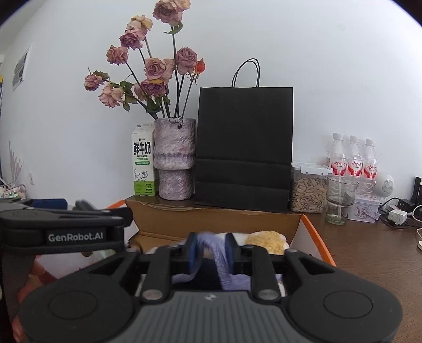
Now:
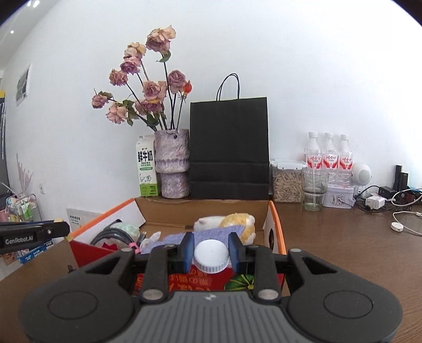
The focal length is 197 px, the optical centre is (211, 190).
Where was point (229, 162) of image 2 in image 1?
[244, 161]
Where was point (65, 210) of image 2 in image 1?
hidden
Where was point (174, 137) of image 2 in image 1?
[179, 127]
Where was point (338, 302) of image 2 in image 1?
on the gripper
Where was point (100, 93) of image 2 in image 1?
[95, 72]
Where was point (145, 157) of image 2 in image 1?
[142, 149]
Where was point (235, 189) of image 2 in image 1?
[248, 193]
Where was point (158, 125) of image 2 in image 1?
[160, 112]
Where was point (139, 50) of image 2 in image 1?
[144, 24]
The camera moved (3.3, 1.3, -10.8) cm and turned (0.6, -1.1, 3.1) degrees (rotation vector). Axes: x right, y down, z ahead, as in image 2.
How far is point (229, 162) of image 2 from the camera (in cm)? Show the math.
In image 1: (244, 161)
Lens distortion: small
With the camera's turn undone = (244, 161) rotated by (-0.6, 1.1, -3.1) degrees = (246, 161)
Shift in x = 246 − 229 = 17 px
Pixels from centre = 246 − 211 = 35 px
Depth = (focal length × move right − pixels from centre × move ahead) ÷ shift = (197 × 3.3 − 35 × (-10.8)) ÷ 17 = (650.1 − (-378)) ÷ 17 = 1028.1 ÷ 17 = 60.5 cm
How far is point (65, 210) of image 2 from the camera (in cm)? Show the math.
In image 1: hidden, so can't triangulate
Depth ≈ 109.6 cm
